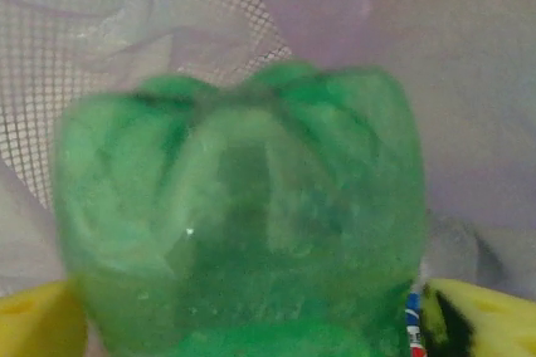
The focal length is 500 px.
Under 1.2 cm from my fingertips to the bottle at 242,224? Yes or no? no
